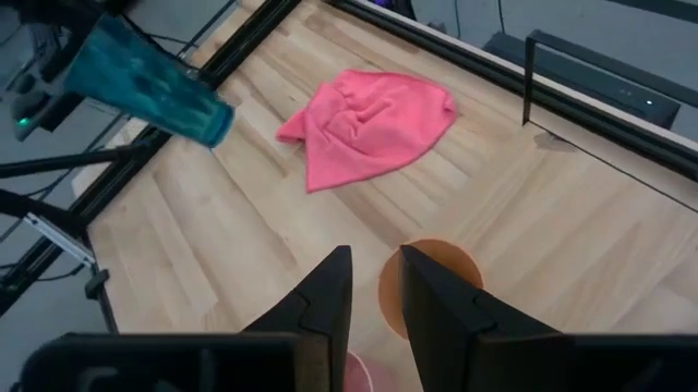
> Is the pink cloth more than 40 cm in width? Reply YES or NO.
NO.
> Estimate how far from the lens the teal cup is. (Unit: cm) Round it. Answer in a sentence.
The depth is 36 cm.
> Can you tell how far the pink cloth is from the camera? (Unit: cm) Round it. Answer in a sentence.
The camera is 53 cm from the pink cloth.
